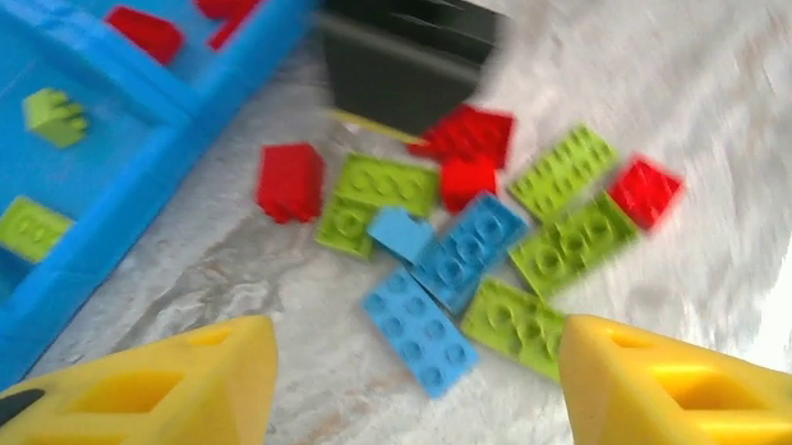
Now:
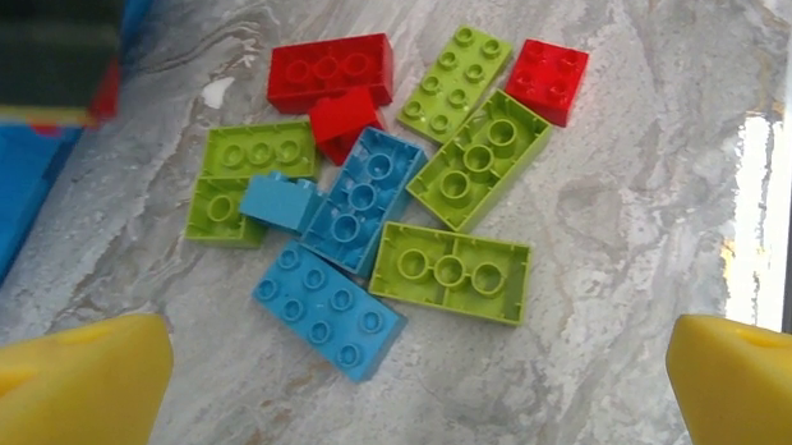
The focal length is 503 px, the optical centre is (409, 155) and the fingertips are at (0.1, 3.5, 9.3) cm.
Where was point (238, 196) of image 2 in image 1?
[364, 217]
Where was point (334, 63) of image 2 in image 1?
[468, 129]
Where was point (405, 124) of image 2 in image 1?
[514, 195]
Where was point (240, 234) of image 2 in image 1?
[362, 250]
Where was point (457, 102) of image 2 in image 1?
[563, 190]
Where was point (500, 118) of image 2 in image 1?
[598, 215]
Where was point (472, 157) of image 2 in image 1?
[567, 241]
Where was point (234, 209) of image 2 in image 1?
[360, 227]
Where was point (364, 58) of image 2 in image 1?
[494, 131]
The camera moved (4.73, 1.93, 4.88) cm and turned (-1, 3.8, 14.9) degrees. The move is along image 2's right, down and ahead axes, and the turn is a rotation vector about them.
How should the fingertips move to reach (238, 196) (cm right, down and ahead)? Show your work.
Same point in image 1: (364, 217)
Lens distortion: small
Corrected for the turn = (364, 217) rotated by (1, -3.8, -14.9) degrees = (347, 222)
Disparity in x = 347 − 238 = 109 px
Pixels from centre = 347 − 409 = -62 px
Depth = (focal length × move right − pixels from centre × move ahead) ÷ disparity = (503 × 4.73 − (-62) × 4.88) ÷ 109 = (2379.19 − (-302.56)) ÷ 109 = 2681.75 ÷ 109 = 24.6 cm
Right of the camera = (x − centre x) × depth ÷ focal length = (238 − 409) × 24.6 ÷ 503 = -8.4 cm
Down from the camera = (y − centre y) × depth ÷ focal length = (196 − 155) × 24.6 ÷ 503 = 2.0 cm
Offset = (right, down, depth) − fingertips = (-8.4, 2.0, 24.6) − (0.1, 3.5, 9.3) = (-8.5, -1.5, 15.3) cm
If I closed now, would that point be between the fingertips? no
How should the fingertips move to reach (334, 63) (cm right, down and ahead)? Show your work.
Same point in image 1: (468, 129)
Lens distortion: small
Corrected for the turn = (468, 129) rotated by (1, -3.8, -14.9) degrees = (425, 110)
Disparity in x = 425 − 334 = 91 px
Pixels from centre = 425 − 409 = 16 px
Depth = (focal length × move right − pixels from centre × move ahead) ÷ disparity = (503 × 4.73 − 16 × 4.88) ÷ 91 = (2379.19 − 78.08) ÷ 91 = 2301.11 ÷ 91 = 25.3 cm
Right of the camera = (x − centre x) × depth ÷ focal length = (334 − 409) × 25.3 ÷ 503 = -3.8 cm
Down from the camera = (y − centre y) × depth ÷ focal length = (63 − 155) × 25.3 ÷ 503 = -4.6 cm
Offset = (right, down, depth) − fingertips = (-3.8, -4.6, 25.3) − (0.1, 3.5, 9.3) = (-3.9, -8.1, 16.0) cm
If I closed now, would that point be between the fingertips? no
